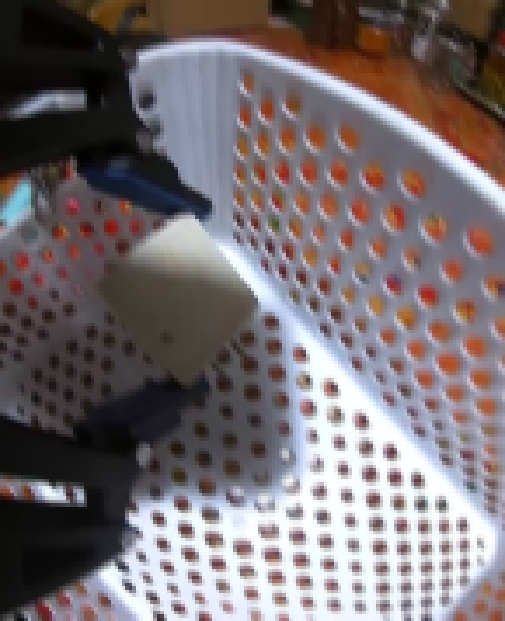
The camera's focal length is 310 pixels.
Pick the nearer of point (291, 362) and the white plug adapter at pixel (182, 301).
the white plug adapter at pixel (182, 301)
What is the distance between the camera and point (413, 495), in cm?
13.0 centimetres
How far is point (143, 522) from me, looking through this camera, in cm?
13.5 centimetres
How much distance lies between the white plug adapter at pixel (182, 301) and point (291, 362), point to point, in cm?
8.7 centimetres
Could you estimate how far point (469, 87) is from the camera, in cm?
30.6 centimetres
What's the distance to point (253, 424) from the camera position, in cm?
16.2 centimetres
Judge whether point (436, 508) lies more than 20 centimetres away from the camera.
no
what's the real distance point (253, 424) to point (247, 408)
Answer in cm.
1.0 centimetres
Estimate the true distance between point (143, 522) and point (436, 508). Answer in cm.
16.4 centimetres
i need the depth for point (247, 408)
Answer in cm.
16.3 centimetres
